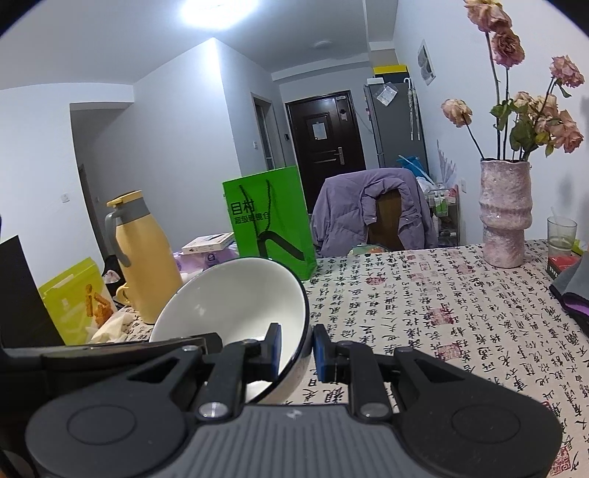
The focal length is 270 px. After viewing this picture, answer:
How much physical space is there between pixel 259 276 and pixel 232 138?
2936 millimetres

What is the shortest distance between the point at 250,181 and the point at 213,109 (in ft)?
8.580

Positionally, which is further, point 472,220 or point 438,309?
point 472,220

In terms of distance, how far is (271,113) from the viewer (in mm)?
3927

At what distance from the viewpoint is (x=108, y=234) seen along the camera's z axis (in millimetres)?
485

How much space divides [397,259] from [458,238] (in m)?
1.611

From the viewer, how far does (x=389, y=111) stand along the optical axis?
258.5 cm

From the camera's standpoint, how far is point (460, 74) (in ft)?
3.645

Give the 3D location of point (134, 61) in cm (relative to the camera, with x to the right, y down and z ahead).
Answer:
(-188.3, -240.6, 211.5)

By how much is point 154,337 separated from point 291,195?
1.673 feet

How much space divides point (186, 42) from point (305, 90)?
8.534 ft

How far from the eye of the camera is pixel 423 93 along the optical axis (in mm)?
2059

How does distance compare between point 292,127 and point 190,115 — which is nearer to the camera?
point 190,115

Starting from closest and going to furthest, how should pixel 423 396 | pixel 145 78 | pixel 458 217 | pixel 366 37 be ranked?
pixel 423 396 → pixel 458 217 → pixel 145 78 → pixel 366 37

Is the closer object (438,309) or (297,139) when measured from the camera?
(438,309)

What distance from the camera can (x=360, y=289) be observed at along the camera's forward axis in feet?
1.880

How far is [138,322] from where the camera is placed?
0.625m

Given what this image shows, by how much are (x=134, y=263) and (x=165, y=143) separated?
302.1 cm

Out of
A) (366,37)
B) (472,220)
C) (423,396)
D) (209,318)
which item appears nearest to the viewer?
(423,396)

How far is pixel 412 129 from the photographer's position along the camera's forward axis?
2.598 meters

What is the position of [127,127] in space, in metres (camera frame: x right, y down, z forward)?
(-2.307, -1.896, 2.893)

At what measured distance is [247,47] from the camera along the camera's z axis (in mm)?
2759

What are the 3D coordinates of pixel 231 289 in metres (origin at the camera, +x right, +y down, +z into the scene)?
(-0.045, 0.017, 0.189)
